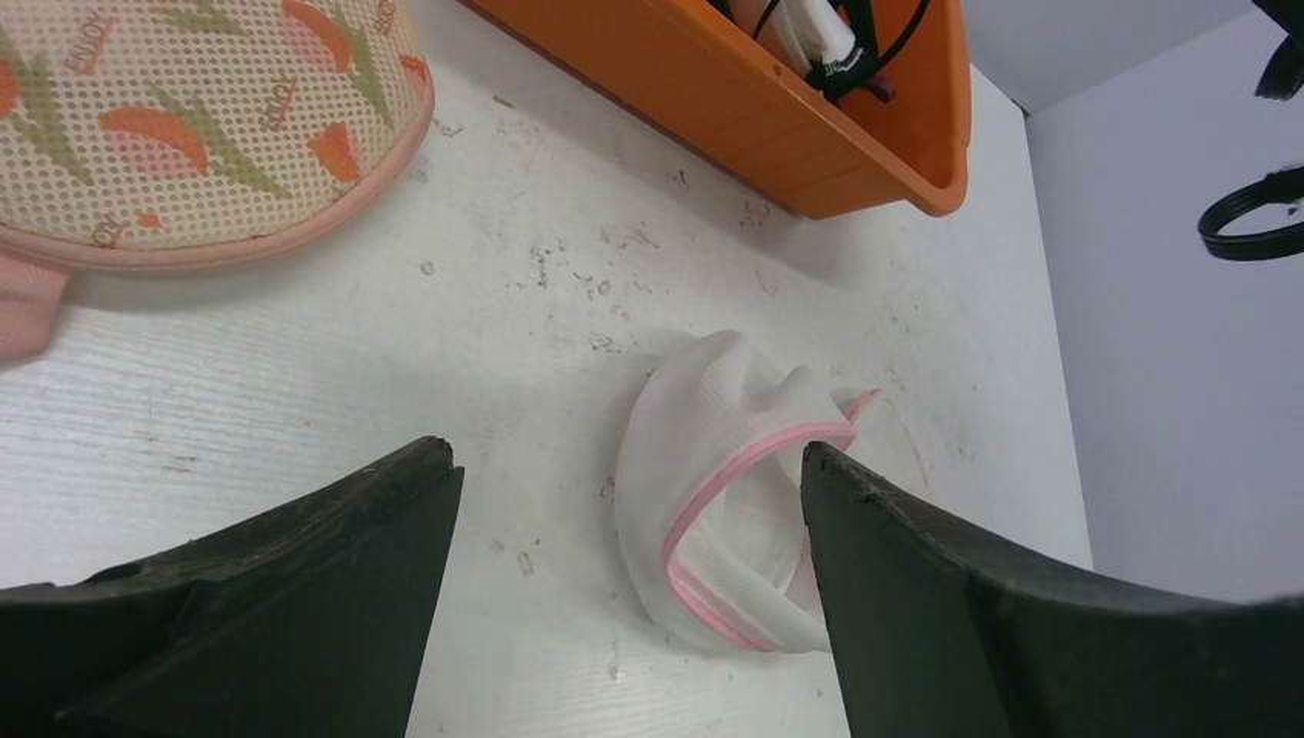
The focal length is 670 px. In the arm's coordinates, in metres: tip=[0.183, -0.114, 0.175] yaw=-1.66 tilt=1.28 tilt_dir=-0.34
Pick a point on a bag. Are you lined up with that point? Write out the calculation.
Bag: at (726, 418)
Spot straight below the gripper: (384, 509)
Error right in the image ≈ 0.089 m
Error up in the image ≈ 0.032 m
Image right, in the arm's axes = (cos(yaw), sin(yaw)) = (cos(-1.66), sin(-1.66)) = (-0.089, -0.996)
Image up, in the arm's axes = (-sin(yaw), cos(yaw)) = (0.996, -0.089)
Move = error right × image right + error up × image up = 0.089 × (-0.089, -0.996) + 0.032 × (0.996, -0.089) = (0.024, -0.091) m
Target = tip + move = (0.183, -0.114) + (0.024, -0.091) = (0.207, -0.205) m
Length of the move = √(0.024² + (-0.091)²) = 0.094 m
Lined up (within 0.02 m)? 0.094 ≥ 0.02, so no
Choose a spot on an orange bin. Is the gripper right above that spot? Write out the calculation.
Orange bin: at (831, 160)
Spot straight below the gripper: (384, 509)
Error right in the image ≈ 0.211 m
Error up in the image ≈ 0.215 m
Image right, in the arm's axes = (cos(yaw), sin(yaw)) = (cos(-1.66), sin(-1.66)) = (-0.089, -0.996)
Image up, in the arm's axes = (-sin(yaw), cos(yaw)) = (0.996, -0.089)
Move = error right × image right + error up × image up = 0.211 × (-0.089, -0.996) + 0.215 × (0.996, -0.089) = (0.195, -0.229) m
Target = tip + move = (0.183, -0.114) + (0.195, -0.229) = (0.378, -0.343) m
Length of the move = √(0.195² + (-0.229)²) = 0.301 m
Lined up (within 0.02 m)? 0.301 ≥ 0.02, so no
